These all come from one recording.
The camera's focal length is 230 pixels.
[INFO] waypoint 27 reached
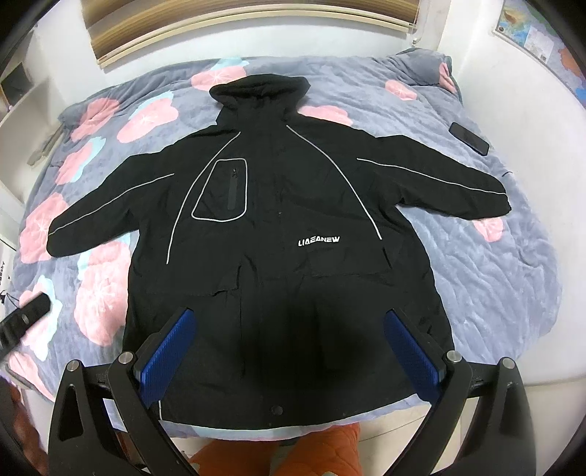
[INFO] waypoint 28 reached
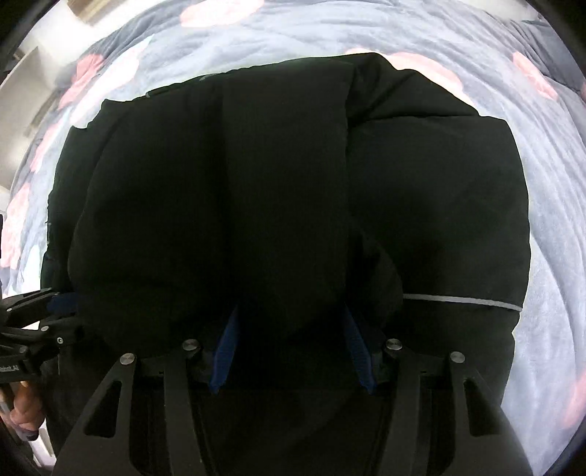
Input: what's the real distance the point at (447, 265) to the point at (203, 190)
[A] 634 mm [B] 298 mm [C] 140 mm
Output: [C]
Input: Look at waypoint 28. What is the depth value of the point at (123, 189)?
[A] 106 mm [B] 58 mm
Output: [A]
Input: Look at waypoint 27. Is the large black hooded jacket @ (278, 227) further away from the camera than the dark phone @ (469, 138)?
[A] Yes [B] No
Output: [B]
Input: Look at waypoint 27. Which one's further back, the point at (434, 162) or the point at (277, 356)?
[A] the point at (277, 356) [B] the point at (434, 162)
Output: [B]
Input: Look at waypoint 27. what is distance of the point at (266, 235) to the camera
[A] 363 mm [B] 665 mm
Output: [A]
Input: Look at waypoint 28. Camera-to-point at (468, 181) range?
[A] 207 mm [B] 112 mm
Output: [B]
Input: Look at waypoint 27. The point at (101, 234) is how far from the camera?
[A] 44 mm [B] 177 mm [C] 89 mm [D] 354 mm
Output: [D]
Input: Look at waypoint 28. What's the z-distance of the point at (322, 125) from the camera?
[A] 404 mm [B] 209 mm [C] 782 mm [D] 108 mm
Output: [D]
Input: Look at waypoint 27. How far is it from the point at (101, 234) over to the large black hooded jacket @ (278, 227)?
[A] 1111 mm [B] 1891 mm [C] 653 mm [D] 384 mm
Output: [D]
